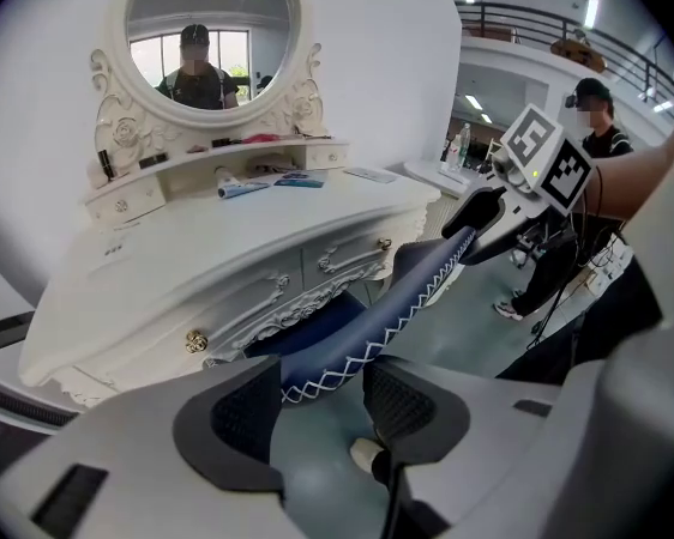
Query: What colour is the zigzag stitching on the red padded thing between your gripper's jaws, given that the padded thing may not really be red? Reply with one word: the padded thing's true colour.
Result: Blue
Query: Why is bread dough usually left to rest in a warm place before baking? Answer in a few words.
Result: So the yeast makes it rise
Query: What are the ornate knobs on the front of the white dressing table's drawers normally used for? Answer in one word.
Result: Opening
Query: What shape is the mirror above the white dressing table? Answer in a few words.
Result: Round or oval
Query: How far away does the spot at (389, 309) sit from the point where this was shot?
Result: Approximately 0.096 meters.
